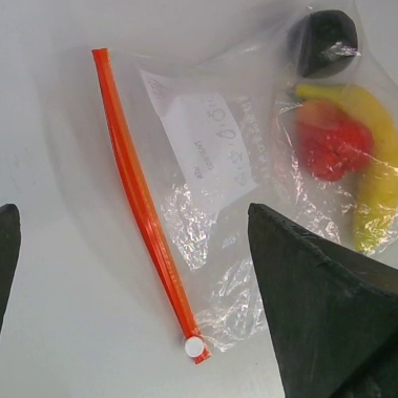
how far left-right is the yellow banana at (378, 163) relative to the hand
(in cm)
Best guess: 21.0 centimetres to the right.
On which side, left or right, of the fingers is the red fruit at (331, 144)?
From what I can see, right.
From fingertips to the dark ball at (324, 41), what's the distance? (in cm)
Roughly 29.4 centimetres.
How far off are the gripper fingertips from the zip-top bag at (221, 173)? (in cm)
Distance is 16.4 centimetres.
